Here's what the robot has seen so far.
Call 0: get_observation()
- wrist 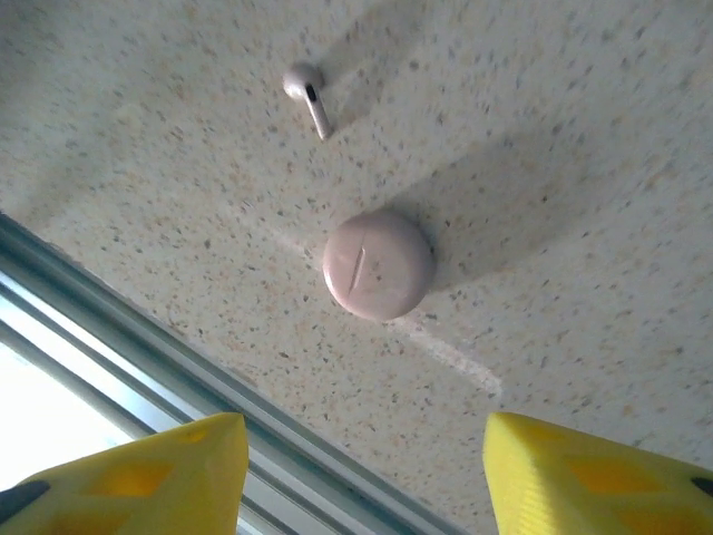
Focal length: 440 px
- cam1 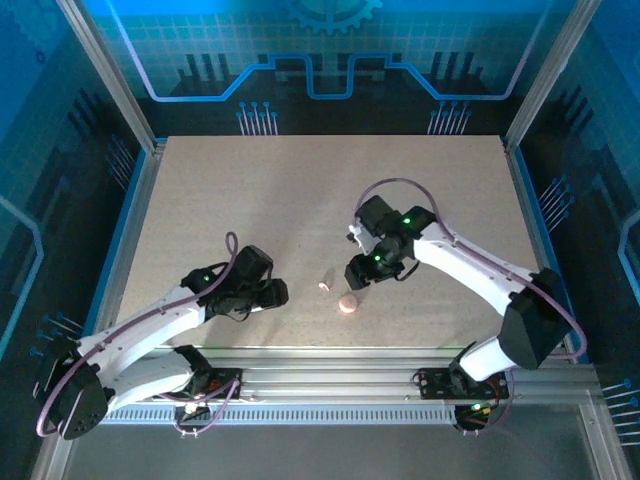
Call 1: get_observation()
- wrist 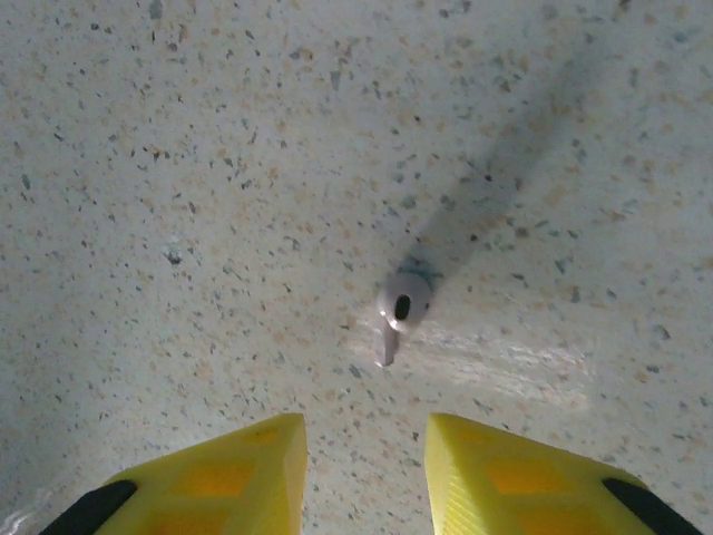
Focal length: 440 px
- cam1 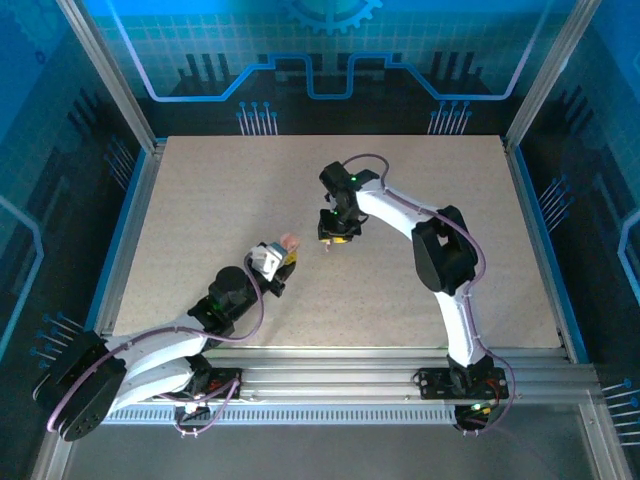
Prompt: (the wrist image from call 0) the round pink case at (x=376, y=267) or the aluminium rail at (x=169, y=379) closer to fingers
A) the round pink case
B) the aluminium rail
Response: A)

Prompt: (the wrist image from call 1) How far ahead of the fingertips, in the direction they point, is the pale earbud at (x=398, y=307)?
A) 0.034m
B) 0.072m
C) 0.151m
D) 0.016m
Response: A)

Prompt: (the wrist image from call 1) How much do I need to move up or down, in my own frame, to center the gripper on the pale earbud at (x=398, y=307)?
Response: 0.011m up.

